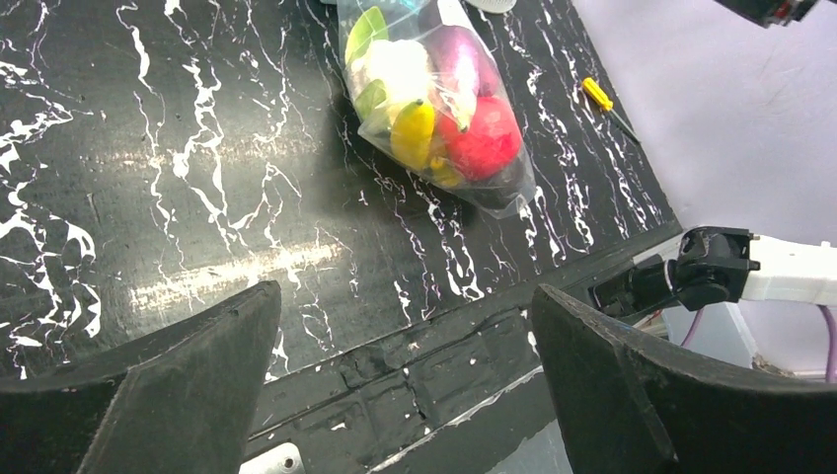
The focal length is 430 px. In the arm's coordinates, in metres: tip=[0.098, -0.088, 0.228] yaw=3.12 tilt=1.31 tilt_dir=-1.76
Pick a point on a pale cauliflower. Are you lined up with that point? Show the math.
Pale cauliflower: at (400, 68)
Spot straight below the gripper: (255, 358)
Gap right in the picture ~ 0.065 m
Gap up in the picture ~ 0.232 m
Picture right, in the arm's axes = (cos(yaw), sin(yaw)) = (cos(3.12), sin(3.12)) = (-1.000, 0.022)
Picture up, in the arm's axes = (-sin(yaw), cos(yaw)) = (-0.022, -1.000)
Move = gap right * picture right + gap up * picture up = 0.065 * (-1.000, 0.022) + 0.232 * (-0.022, -1.000) = (-0.070, -0.231) m
Goal = tip + move = (0.098, -0.088) + (-0.070, -0.231) = (0.028, -0.319) m
Length of the move = sqrt((-0.070)**2 + (-0.231)**2) = 0.241 m
Lined up (within 0.02 m)? 0.241 >= 0.02, so no
